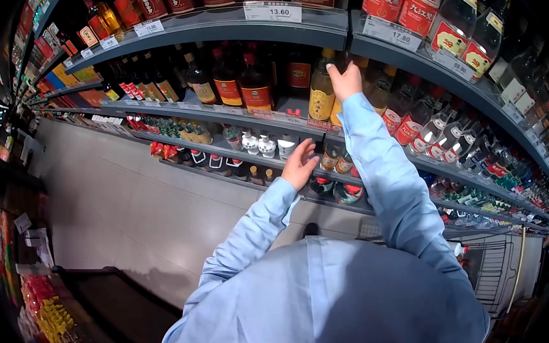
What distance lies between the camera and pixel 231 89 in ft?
1.78

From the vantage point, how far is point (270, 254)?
0.904 feet

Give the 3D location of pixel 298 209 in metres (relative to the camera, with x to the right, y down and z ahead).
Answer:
(0.160, 0.250, 1.282)

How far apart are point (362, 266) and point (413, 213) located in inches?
5.54

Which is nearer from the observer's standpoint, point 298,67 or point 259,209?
point 259,209

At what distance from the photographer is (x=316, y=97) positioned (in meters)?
0.48

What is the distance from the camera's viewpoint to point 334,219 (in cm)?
130.0

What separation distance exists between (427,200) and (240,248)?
36.0cm

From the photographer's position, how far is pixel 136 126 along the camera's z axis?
3.166 ft

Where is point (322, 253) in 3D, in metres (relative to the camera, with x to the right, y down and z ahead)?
(0.073, 0.123, 0.274)

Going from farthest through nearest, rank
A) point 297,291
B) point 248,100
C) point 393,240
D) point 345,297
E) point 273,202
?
point 248,100 → point 273,202 → point 393,240 → point 297,291 → point 345,297

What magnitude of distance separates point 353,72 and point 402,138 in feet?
1.00

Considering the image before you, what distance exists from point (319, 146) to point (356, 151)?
524 millimetres

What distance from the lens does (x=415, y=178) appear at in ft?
0.93

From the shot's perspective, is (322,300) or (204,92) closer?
(322,300)

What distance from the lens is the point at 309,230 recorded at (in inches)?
49.28

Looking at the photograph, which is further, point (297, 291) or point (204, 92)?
point (204, 92)

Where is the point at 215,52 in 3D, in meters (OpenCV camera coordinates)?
(-0.150, -0.308, 0.426)

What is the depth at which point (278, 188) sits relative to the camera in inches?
15.69

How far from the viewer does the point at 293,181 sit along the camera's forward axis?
40.1 cm

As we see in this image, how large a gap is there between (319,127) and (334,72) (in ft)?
0.77

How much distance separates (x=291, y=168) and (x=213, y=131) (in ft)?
2.21

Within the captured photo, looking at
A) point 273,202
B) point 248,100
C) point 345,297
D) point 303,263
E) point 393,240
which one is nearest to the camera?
point 345,297
